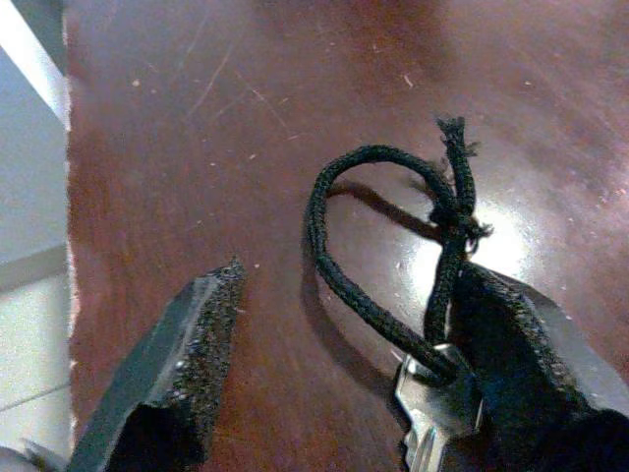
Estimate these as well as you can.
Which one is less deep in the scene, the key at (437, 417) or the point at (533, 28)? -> The key at (437, 417)
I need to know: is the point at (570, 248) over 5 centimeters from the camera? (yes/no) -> Yes
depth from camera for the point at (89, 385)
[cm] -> 10.2 centimeters
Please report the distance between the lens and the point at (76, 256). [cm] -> 12.4 centimeters
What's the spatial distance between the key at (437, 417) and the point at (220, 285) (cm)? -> 5.7 centimeters
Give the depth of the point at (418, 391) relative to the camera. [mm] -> 93 millimeters
